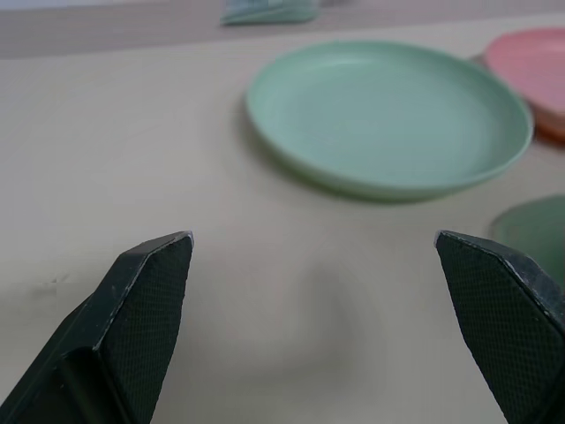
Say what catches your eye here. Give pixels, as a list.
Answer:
- mint green plate (389, 115)

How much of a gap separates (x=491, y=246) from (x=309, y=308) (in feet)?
0.285

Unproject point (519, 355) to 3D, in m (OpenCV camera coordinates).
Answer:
(0.046, 0.028, 0.067)

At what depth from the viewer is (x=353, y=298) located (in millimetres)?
155

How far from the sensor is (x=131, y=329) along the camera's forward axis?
0.213ft

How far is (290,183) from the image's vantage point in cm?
21.5

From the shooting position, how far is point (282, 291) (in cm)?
15.8

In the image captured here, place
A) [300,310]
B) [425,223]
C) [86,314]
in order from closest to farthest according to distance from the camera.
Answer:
[86,314] → [300,310] → [425,223]

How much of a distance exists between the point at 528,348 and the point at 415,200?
0.150 meters

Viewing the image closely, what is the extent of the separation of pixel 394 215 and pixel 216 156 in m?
0.119

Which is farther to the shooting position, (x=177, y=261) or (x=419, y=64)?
(x=419, y=64)

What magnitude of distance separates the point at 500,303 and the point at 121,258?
81 mm

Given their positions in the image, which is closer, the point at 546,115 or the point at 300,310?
the point at 300,310

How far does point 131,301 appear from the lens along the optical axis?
65mm

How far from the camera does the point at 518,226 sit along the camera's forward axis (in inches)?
7.39

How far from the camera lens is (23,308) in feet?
0.500

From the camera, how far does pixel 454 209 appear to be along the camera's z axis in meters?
0.202

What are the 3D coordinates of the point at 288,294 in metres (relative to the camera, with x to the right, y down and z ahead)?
(0.002, 0.037, 0.157)
